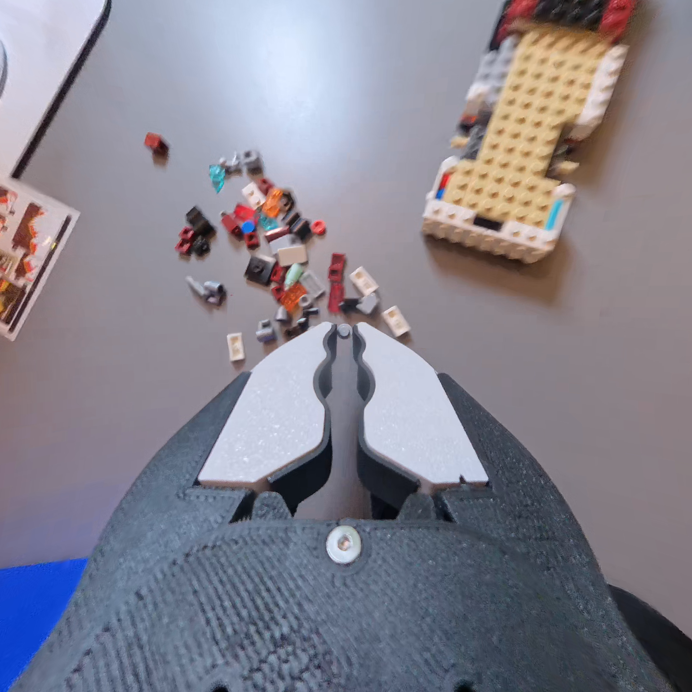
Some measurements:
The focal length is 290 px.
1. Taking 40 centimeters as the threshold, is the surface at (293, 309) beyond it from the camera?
no
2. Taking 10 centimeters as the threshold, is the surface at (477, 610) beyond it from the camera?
no
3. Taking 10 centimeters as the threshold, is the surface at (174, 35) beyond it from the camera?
yes
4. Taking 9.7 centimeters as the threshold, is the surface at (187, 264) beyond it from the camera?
yes
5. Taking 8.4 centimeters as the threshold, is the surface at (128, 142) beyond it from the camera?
yes
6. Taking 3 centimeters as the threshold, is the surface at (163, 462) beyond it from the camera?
yes
